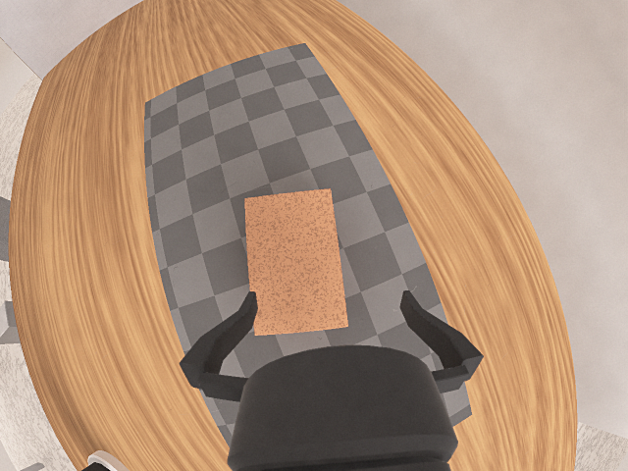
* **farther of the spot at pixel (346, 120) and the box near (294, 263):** spot at pixel (346, 120)
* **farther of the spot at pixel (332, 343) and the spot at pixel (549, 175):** spot at pixel (549, 175)
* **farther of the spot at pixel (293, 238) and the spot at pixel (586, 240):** spot at pixel (586, 240)
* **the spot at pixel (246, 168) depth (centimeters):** 24
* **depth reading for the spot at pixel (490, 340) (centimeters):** 20
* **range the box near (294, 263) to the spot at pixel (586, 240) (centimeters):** 57
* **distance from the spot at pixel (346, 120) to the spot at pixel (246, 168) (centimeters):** 12
